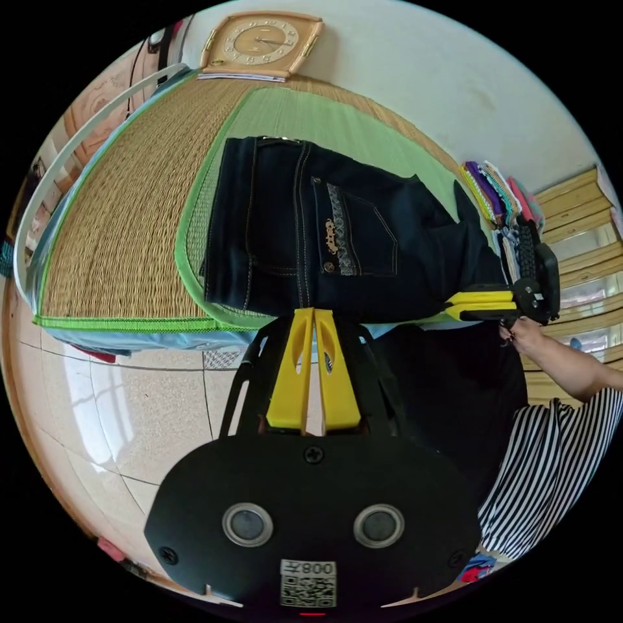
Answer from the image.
Query: Tell me whether point (383, 306) is closer to the camera than point (171, 332). Return JSON.
Result: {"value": false}
Query: How far back from the lens is point (237, 335)? Measure in centimetres. Return JSON.
Result: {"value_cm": 23.6}
Query: Compared to point (296, 165), how much farther from the lens is point (193, 437)? Measure in centimetres. Return JSON.
Result: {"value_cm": 49.7}
